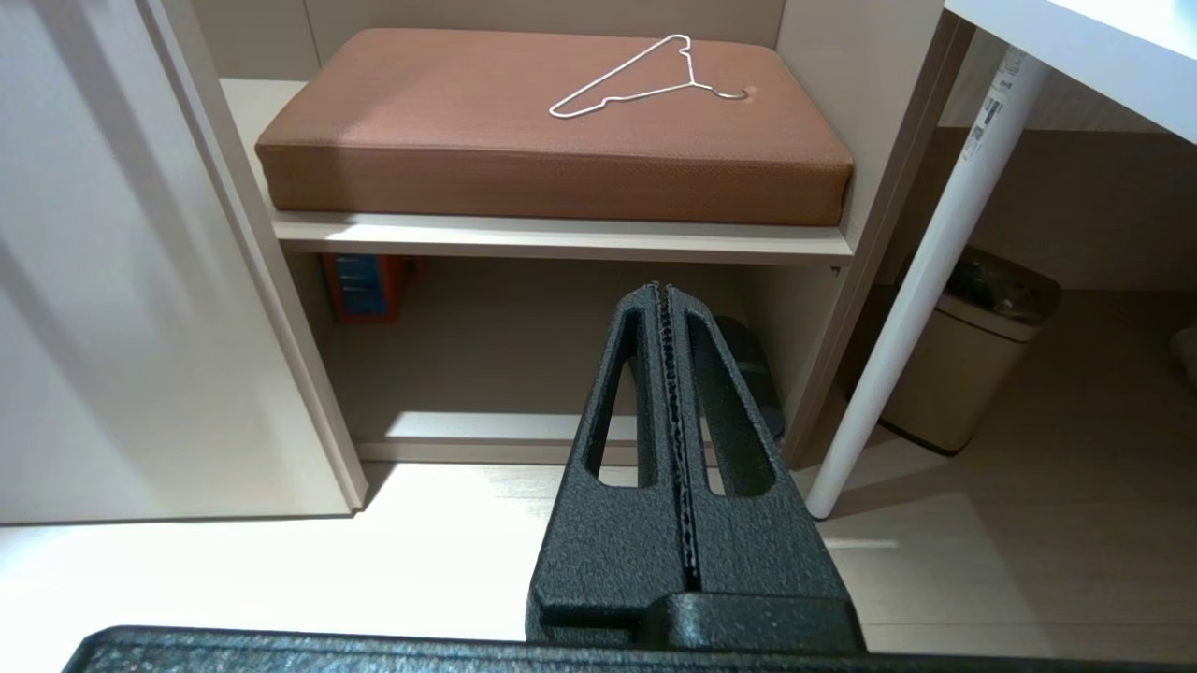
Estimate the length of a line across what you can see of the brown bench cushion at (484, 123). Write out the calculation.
Physical size ≈ 68.6 cm
Edges: (275, 117), (833, 134)
Apparent size = √((833 - 275)² + (134 - 117)²) = 558 px
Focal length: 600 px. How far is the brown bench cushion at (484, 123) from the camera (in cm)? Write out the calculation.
Depth = focal length × physical size / apparent size = 600 × 68.6 / 558 = 73.8 cm
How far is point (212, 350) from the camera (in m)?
0.680
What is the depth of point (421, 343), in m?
1.100
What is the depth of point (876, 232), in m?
0.695
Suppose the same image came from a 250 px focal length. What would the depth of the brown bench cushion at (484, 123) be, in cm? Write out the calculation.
Depth = focal length × physical size / apparent size = 250 × 68.6 / 558 = 30.7 cm
